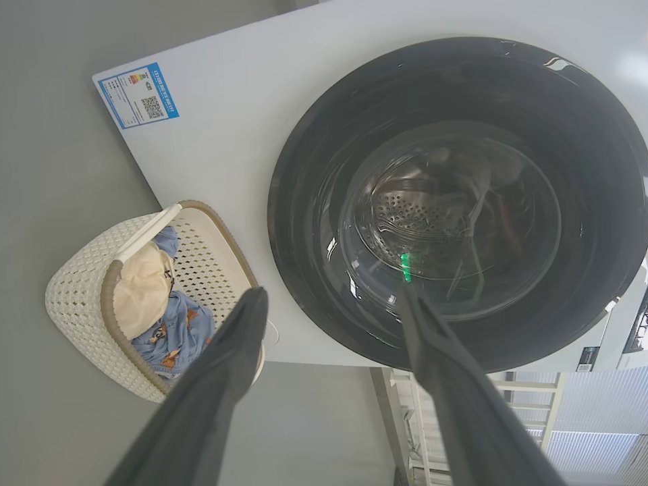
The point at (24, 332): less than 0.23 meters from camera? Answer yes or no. No
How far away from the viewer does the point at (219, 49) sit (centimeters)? 37.4 centimeters
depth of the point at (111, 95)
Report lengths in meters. 0.440 meters
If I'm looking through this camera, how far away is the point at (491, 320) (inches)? 18.8 inches
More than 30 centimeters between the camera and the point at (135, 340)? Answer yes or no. Yes
